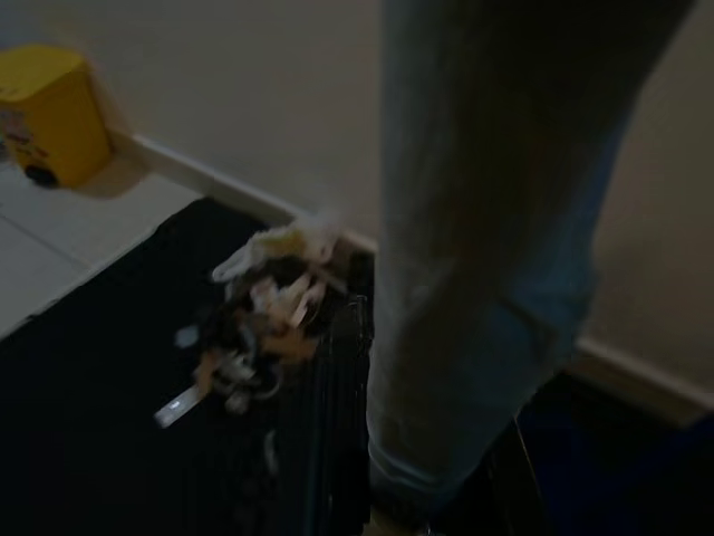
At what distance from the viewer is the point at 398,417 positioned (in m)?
0.063

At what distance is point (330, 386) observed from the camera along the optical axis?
7.3 centimetres

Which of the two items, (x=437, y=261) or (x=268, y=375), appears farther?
(x=268, y=375)

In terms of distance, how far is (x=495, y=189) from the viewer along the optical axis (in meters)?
0.048

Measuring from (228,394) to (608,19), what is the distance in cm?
84.9

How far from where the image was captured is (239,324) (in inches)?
35.02

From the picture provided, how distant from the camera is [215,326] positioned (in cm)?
86.5

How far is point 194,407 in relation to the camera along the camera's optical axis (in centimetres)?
81.8

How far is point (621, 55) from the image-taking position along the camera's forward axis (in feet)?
0.152

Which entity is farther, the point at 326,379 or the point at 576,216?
the point at 326,379

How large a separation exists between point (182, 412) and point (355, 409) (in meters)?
0.840

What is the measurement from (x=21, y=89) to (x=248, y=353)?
2.686 ft

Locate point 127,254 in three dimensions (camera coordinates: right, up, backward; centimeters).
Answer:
(-54.4, 2.6, -105.9)

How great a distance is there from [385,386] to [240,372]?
0.826 meters

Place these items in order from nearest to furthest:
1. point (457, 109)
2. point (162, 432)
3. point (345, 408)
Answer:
point (457, 109) → point (345, 408) → point (162, 432)

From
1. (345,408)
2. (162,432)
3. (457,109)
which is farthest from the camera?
(162,432)

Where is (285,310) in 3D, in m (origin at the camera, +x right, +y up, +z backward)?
(-0.146, -0.090, -0.889)

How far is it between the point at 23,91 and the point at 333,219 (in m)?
0.768

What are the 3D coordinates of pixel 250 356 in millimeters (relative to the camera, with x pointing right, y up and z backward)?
(-206, -173, -854)

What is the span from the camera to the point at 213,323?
2.833 ft

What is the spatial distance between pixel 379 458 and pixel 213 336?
0.854 m

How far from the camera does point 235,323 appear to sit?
0.891 metres

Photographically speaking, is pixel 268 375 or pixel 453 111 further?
pixel 268 375
